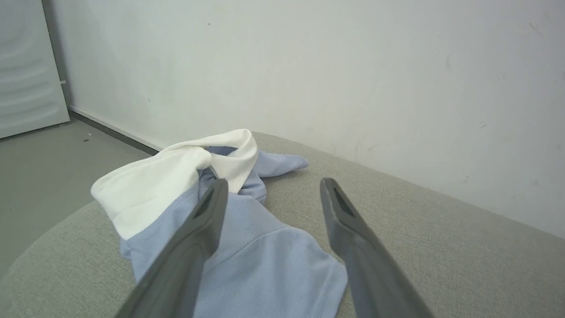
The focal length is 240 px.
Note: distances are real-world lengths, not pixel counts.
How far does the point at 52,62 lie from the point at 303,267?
1442 millimetres

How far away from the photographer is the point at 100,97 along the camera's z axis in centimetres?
115.9

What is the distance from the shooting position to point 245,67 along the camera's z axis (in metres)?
0.714

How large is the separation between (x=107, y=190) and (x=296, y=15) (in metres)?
0.568

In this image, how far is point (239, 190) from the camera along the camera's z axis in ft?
0.949

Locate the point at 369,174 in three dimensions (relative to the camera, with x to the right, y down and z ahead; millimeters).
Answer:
(160, 28, 438)

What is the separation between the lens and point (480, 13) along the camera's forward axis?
0.428m

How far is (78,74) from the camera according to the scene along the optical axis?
117.0 cm

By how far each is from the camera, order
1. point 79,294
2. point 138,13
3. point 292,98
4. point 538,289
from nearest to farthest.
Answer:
point 79,294, point 538,289, point 292,98, point 138,13

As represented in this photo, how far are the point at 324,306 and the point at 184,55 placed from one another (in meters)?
0.847

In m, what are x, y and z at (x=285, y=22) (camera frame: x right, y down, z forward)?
(0.008, -0.352, 0.603)

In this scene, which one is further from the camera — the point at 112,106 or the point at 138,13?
the point at 112,106

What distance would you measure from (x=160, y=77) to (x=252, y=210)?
2.881 feet

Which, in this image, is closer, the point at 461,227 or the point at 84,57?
the point at 461,227

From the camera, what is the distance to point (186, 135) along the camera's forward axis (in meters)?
0.967

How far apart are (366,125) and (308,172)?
299 mm

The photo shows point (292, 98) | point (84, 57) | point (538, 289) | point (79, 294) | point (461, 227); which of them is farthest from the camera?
point (84, 57)

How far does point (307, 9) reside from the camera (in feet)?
1.855

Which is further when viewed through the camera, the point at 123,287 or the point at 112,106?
the point at 112,106

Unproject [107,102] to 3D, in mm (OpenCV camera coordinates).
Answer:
(-862, -279, 1145)

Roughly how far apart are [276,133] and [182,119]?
424 mm

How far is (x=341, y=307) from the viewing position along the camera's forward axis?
224mm

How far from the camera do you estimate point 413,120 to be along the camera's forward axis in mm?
565
